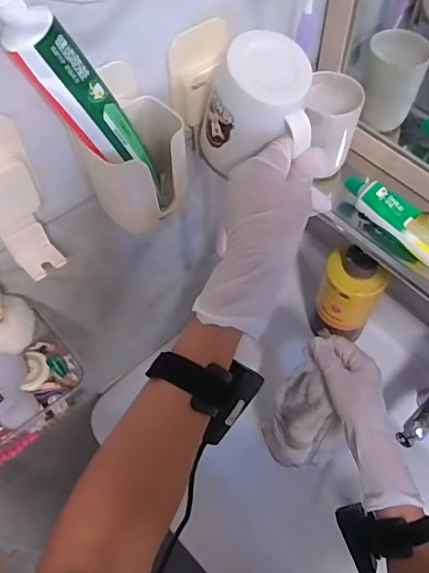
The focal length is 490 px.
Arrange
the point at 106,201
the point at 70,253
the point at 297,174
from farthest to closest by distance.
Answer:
the point at 70,253 → the point at 106,201 → the point at 297,174

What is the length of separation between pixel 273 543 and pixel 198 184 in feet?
1.615

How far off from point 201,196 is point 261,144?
187 mm

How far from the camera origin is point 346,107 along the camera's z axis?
55.4 cm

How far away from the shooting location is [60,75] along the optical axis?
1.116 feet

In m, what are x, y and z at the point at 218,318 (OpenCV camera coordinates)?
(0.004, 0.024, 0.358)

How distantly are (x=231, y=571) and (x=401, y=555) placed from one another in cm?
27.6

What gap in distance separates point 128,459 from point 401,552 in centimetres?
29.5

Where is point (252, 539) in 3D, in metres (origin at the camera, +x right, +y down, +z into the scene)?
(0.053, 0.351, 0.655)

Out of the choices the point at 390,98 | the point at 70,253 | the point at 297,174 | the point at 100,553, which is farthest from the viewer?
the point at 390,98

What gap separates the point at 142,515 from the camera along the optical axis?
32.8 cm

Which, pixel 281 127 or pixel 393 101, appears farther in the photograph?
pixel 393 101

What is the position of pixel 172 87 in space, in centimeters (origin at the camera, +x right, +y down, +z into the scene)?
(-3.7, -17.6, 45.3)

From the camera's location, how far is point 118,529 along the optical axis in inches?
12.57

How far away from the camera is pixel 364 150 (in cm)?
59.4

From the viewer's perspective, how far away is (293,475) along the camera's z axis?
2.488 ft

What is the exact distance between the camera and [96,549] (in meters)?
0.308

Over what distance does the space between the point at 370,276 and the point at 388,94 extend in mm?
223

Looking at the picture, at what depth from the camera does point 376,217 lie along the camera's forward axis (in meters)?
0.531

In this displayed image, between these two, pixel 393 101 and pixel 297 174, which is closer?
pixel 297 174

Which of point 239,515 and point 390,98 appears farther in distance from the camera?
point 239,515

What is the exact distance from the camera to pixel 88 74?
35.1 cm

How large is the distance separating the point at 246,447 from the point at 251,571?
172 mm
